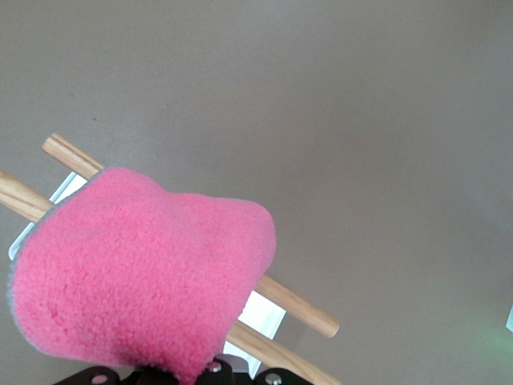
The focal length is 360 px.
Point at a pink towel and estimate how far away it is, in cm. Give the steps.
Pixel: (137, 273)
Endpoints: (30, 235), (241, 310)
Span in the image = √((241 − 30)² + (310 − 235)²) = 224 px
Actual span ≈ 8.1 cm
Depth = focal length × actual span ÷ span in the image = 360 × 8.1 ÷ 224 = 13.0 cm
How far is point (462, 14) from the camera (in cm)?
54.1
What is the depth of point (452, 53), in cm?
51.5
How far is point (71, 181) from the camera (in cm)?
31.8
